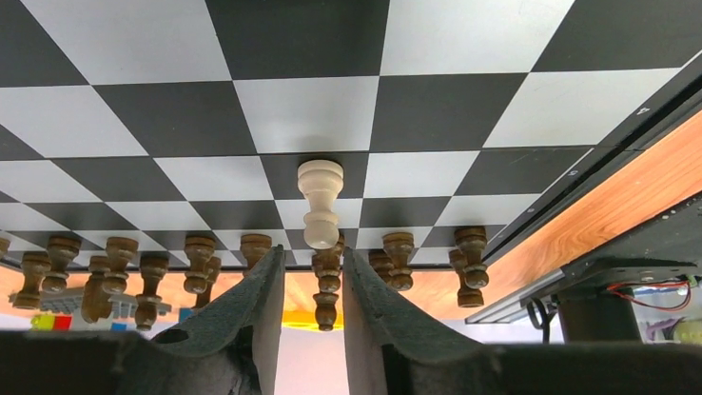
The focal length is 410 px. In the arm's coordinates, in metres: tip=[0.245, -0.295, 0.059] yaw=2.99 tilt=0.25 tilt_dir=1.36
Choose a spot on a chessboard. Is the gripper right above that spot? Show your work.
Chessboard: pixel (129, 97)
Where the gripper would land: (315, 191)
Error right in the picture: about -0.049 m
Error up in the picture: about 0.057 m
Picture right, in the arm's axes = (cos(yaw), sin(yaw)) = (cos(2.99), sin(2.99)) = (-0.989, 0.151)
Picture up, in the arm's axes = (-sin(yaw), cos(yaw)) = (-0.151, -0.989)
Move = error right * picture right + error up * picture up = -0.049 * (-0.989, 0.151) + 0.057 * (-0.151, -0.989) = (0.040, -0.064) m
Goal = tip + move = (0.245, -0.295) + (0.040, -0.064) = (0.285, -0.359) m
Length of the move = sqrt(0.040^2 + (-0.064)^2) = 0.075 m
Lined up (within 0.02 m)? 0.075 >= 0.02, so no
